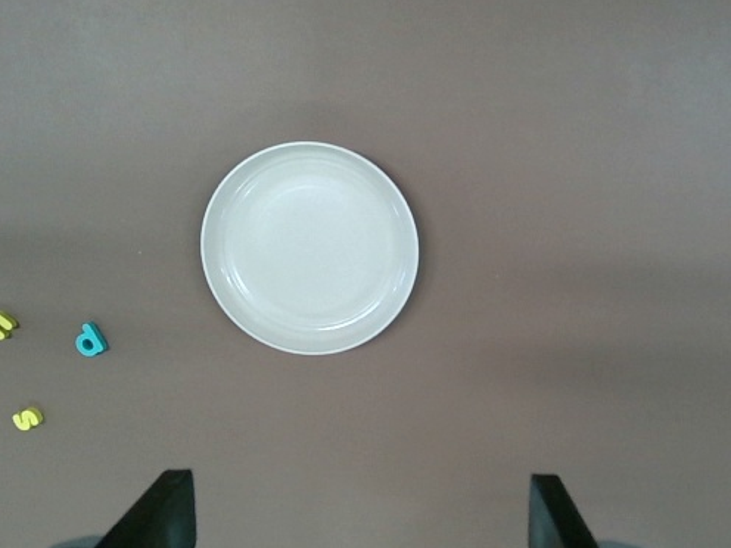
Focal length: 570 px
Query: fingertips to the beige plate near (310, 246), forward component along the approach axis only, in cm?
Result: 38.8
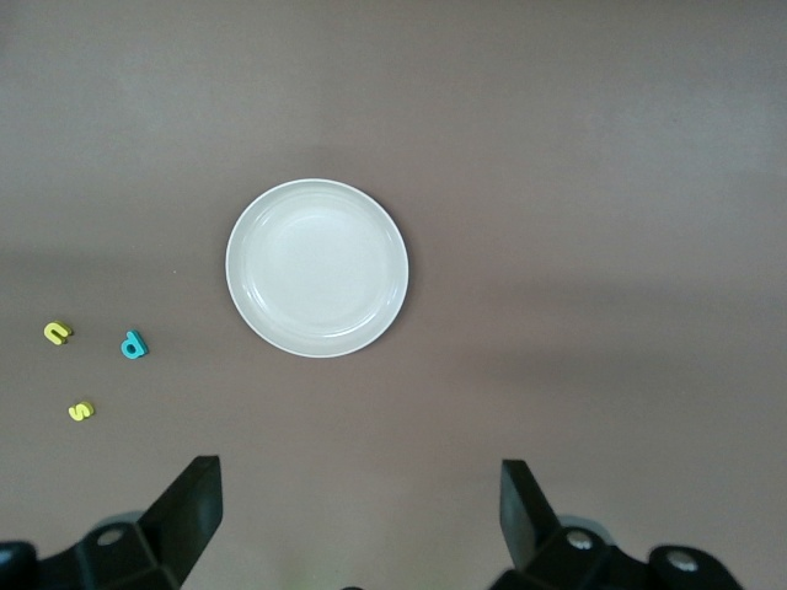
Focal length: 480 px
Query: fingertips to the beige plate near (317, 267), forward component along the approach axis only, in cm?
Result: 38.5
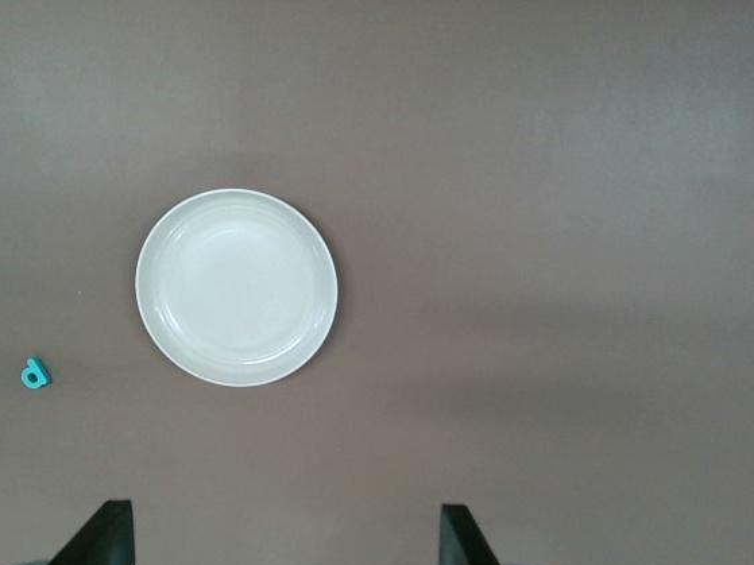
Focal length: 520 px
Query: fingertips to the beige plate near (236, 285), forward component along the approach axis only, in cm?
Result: 38.2
